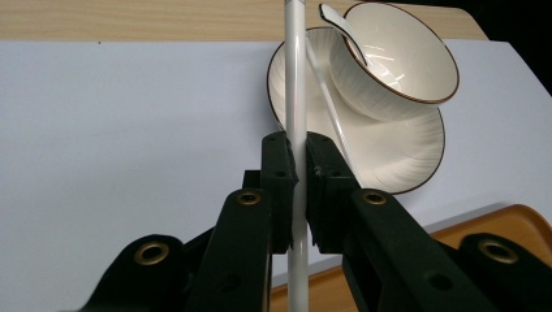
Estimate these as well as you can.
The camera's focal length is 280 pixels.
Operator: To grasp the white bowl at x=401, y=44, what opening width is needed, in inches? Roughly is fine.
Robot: 4 inches
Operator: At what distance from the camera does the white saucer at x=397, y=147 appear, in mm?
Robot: 274 millimeters
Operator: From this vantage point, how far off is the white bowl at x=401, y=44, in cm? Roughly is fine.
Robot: 27 centimeters
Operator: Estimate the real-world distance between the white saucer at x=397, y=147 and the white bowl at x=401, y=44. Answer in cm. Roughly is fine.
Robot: 10 centimeters
